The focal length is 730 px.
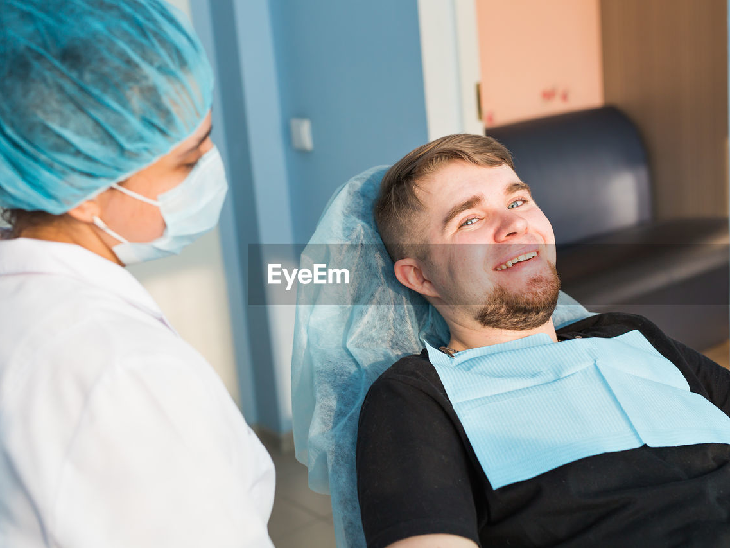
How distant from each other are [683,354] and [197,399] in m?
1.01

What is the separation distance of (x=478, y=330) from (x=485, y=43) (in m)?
2.37

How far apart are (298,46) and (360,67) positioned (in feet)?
1.08

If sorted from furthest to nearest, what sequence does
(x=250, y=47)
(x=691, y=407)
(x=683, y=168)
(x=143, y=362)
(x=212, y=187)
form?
1. (x=683, y=168)
2. (x=250, y=47)
3. (x=691, y=407)
4. (x=212, y=187)
5. (x=143, y=362)

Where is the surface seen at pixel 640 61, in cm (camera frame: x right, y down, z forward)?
(141, -109, 372)

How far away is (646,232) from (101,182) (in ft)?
9.70

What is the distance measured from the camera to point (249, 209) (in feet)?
8.99

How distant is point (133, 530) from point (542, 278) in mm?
856

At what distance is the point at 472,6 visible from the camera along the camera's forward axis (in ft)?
7.09

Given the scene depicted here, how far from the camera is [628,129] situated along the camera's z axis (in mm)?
3578

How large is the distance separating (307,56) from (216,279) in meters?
0.91

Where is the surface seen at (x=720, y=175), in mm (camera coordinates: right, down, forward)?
(1732, -478, 3537)

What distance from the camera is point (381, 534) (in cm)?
101

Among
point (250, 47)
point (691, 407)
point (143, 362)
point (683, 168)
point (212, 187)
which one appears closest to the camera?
point (143, 362)

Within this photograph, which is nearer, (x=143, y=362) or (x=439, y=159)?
(x=143, y=362)

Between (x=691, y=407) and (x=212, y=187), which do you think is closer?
(x=212, y=187)

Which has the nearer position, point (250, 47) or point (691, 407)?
point (691, 407)

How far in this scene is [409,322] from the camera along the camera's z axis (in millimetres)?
1448

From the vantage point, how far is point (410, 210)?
1397mm

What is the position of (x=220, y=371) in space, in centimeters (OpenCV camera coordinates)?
(-57, 39, 291)

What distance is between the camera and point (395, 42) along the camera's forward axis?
225 centimetres

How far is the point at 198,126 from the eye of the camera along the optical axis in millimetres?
944

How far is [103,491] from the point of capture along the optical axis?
746 mm
